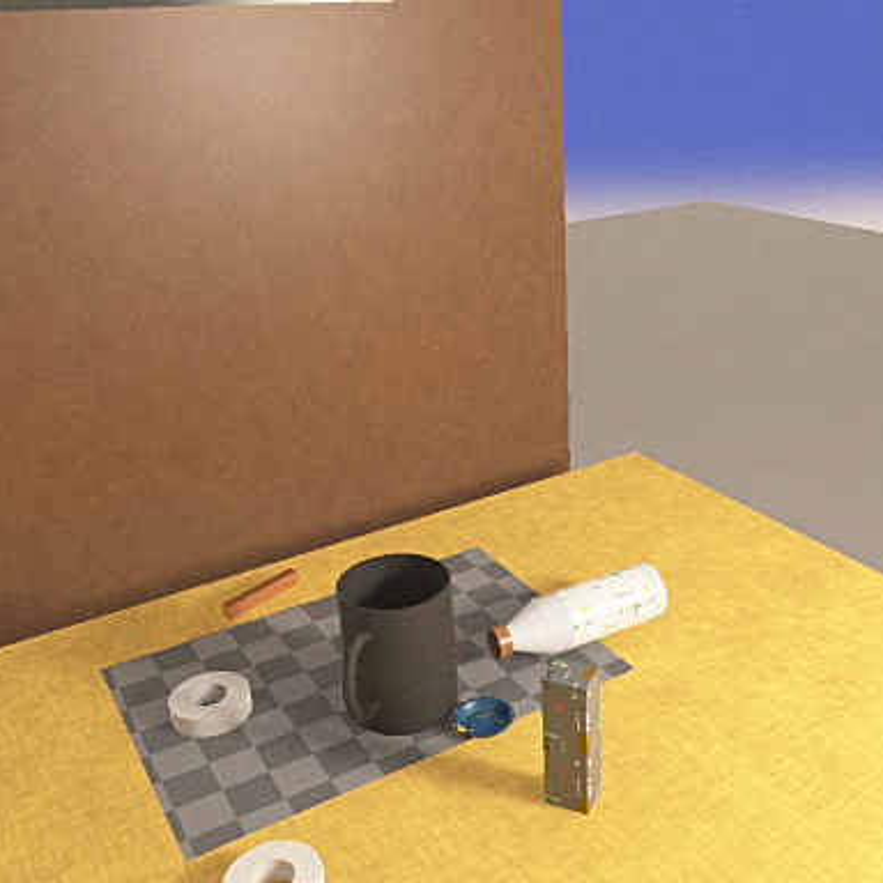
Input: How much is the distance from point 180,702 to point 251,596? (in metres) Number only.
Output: 0.188
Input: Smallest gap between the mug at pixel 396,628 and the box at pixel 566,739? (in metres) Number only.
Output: 0.126
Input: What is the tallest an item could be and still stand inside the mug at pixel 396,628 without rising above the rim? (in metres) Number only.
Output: 0.122
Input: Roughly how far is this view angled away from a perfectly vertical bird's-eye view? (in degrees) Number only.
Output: 68
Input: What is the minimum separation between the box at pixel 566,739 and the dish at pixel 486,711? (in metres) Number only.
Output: 0.069
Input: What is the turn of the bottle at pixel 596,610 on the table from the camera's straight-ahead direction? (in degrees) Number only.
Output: 66
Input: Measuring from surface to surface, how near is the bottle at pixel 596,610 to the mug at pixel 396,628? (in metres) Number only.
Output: 0.044
